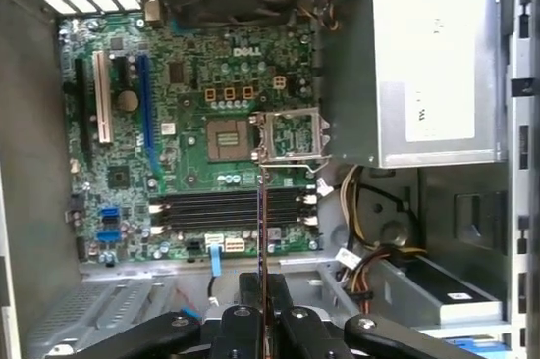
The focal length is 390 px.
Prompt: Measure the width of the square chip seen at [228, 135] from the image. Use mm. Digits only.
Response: 40

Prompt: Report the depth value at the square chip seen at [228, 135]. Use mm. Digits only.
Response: 383

